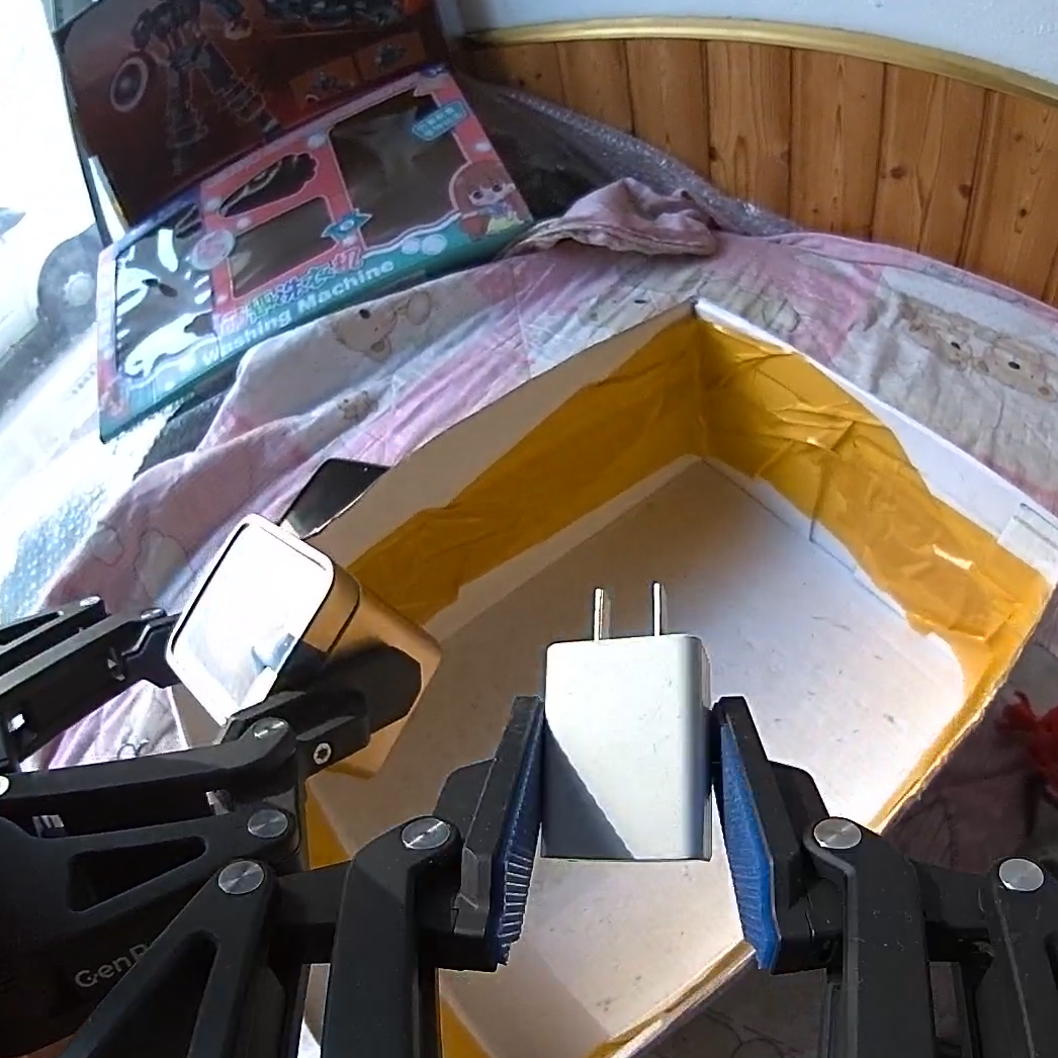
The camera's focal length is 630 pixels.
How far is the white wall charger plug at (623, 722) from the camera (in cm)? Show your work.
True size ≈ 3.1 cm
Edges: (545, 722), (713, 723)
Size in the image = √((713 - 545)² + (723 - 722)²) = 168 px
Distance = focal length × true size / size in the image = 630 × 3.1 / 168 = 11.6 cm
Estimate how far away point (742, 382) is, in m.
0.313
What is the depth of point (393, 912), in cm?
6.1
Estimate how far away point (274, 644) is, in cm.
12.1
